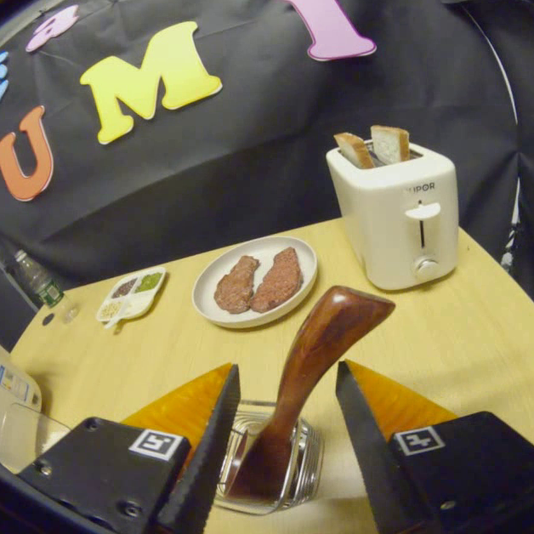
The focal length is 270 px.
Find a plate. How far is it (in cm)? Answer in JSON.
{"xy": [264, 247], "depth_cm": 49.1}
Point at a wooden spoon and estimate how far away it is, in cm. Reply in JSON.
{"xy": [324, 332], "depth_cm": 10.4}
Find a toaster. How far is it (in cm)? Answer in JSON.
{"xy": [396, 196], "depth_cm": 23.9}
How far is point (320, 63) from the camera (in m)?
0.451
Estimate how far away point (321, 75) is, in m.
0.470
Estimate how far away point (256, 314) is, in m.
0.358
